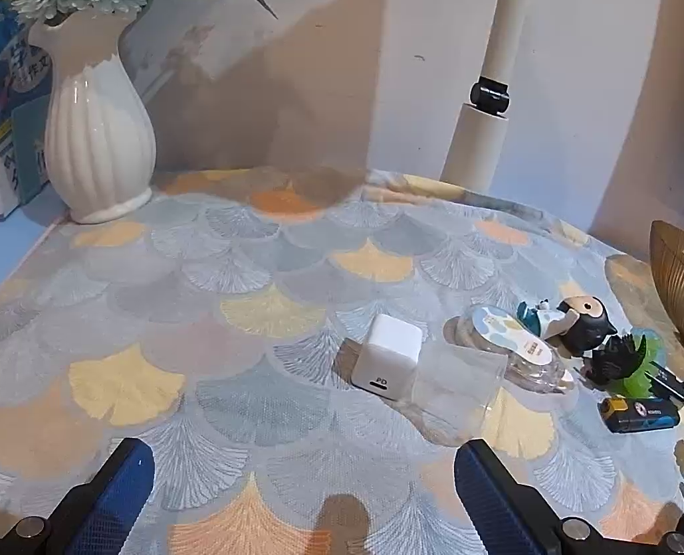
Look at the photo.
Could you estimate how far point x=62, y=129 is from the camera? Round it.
It's roughly 23cm from the lens.
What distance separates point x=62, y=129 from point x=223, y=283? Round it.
17cm or so.
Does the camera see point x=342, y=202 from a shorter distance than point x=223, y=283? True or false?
False.
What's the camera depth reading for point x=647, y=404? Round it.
Approximately 20cm.
